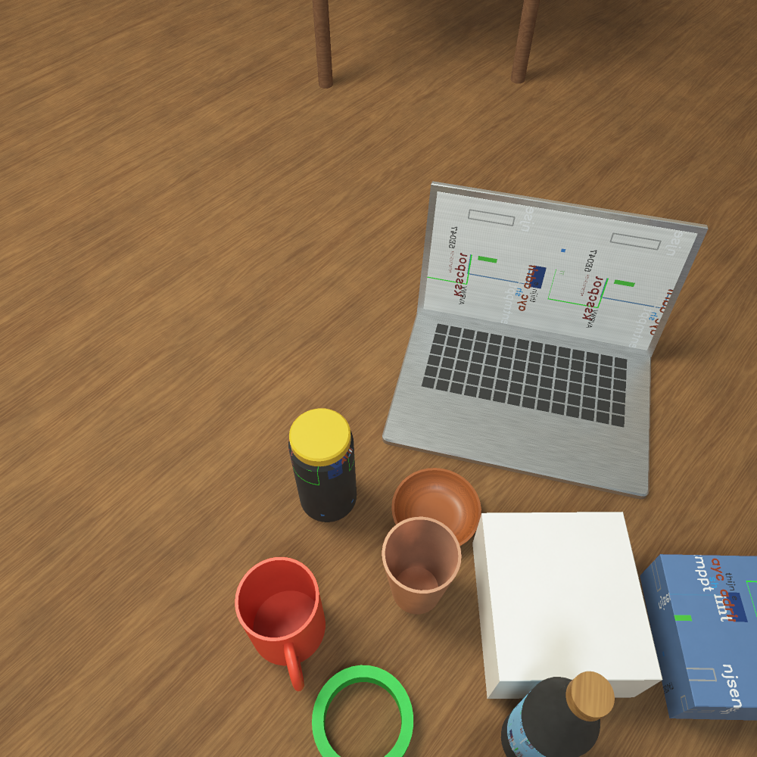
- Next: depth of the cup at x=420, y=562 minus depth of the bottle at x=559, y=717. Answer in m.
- 0.240 meters.
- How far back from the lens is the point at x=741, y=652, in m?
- 0.644 meters.
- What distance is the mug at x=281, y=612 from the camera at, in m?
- 0.728 meters.
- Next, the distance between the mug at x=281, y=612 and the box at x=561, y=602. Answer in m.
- 0.295 meters.
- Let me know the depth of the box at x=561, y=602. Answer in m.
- 0.653 meters.
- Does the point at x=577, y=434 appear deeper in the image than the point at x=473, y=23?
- Nope.
